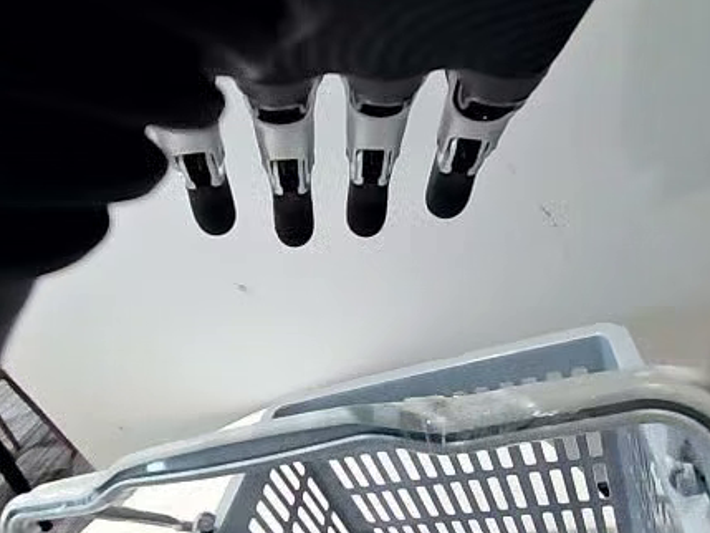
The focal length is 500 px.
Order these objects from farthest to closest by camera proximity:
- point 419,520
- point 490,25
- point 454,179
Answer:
point 419,520 > point 454,179 > point 490,25

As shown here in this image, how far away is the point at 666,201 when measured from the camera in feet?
2.109

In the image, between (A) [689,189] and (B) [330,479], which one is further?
(A) [689,189]

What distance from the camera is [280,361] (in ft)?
2.616

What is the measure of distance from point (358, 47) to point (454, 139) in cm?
7.7

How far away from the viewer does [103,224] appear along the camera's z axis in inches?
2.74

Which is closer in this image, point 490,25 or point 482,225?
point 490,25

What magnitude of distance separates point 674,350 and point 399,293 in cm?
36.8

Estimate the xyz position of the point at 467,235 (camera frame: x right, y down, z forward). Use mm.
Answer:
(143, -38, 676)

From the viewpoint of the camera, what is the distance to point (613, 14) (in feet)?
1.870

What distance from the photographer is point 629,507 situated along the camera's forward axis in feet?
1.293

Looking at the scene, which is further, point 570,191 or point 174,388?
point 174,388

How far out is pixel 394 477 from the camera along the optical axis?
41.9 centimetres

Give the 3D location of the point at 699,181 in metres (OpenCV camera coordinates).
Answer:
(0.388, -0.095, 0.631)

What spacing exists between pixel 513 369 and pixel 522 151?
0.355 metres

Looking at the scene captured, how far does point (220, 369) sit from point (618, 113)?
25.69 inches

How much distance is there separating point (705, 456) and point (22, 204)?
156 mm

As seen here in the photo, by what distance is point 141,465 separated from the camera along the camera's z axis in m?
0.195

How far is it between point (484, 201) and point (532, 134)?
0.090 m

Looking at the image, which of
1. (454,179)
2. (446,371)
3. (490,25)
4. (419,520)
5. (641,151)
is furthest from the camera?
(641,151)

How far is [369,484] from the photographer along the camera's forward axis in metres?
0.426

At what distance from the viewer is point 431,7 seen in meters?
0.073

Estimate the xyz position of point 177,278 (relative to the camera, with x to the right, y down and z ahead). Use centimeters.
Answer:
(-27.4, 1.9, 74.7)
